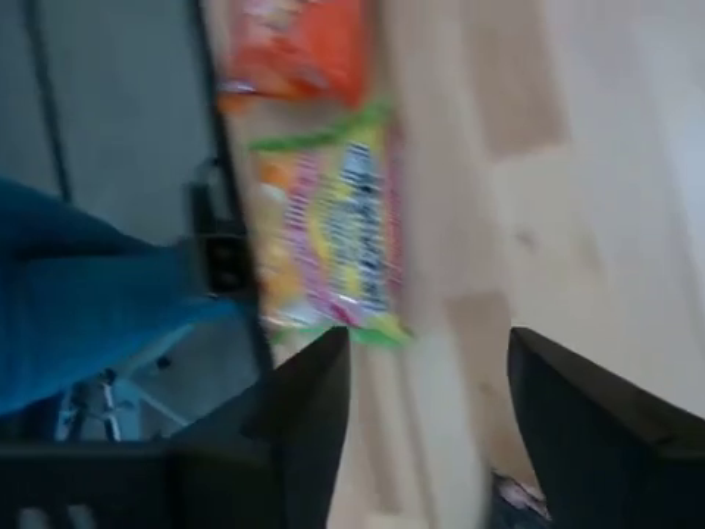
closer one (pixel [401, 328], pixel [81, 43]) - Pixel [401, 328]
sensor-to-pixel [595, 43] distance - 0.243 meters
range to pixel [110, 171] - 1.676 meters
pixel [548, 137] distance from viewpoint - 0.258 meters
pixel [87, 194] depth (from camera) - 1.754 meters
